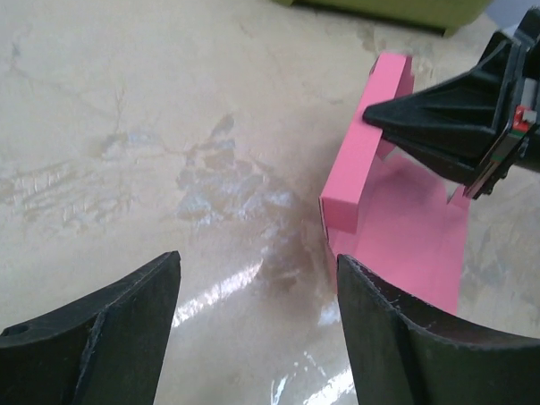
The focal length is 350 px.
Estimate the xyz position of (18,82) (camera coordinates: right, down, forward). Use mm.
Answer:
(-207, -99, 288)

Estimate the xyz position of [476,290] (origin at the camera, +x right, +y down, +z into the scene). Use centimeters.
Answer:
(18.8, 8.0, 31.2)

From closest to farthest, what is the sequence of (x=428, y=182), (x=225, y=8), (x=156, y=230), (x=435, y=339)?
(x=435, y=339) < (x=156, y=230) < (x=428, y=182) < (x=225, y=8)

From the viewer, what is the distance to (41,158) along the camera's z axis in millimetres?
264

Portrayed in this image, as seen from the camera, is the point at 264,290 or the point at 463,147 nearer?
the point at 463,147

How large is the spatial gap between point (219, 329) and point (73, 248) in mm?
115

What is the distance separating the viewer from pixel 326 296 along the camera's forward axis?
272 millimetres

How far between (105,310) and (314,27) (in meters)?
0.433

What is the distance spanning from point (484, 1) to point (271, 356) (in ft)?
1.682

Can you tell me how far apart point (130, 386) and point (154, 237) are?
170mm

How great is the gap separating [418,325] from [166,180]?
0.795 ft

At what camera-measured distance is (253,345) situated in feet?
0.793

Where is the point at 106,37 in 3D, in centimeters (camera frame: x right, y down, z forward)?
(-15.7, -15.9, 33.6)

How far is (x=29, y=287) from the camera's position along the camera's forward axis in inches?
8.77

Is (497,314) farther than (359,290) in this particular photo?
Yes

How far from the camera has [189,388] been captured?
0.722 ft

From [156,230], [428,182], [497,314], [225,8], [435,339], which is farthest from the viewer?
[225,8]

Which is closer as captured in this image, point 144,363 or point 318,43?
point 144,363

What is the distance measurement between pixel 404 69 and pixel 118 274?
260mm

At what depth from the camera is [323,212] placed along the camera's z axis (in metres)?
0.219

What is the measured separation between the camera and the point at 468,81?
23.6 centimetres

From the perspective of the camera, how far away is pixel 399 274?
0.293 metres

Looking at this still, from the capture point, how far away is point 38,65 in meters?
0.301
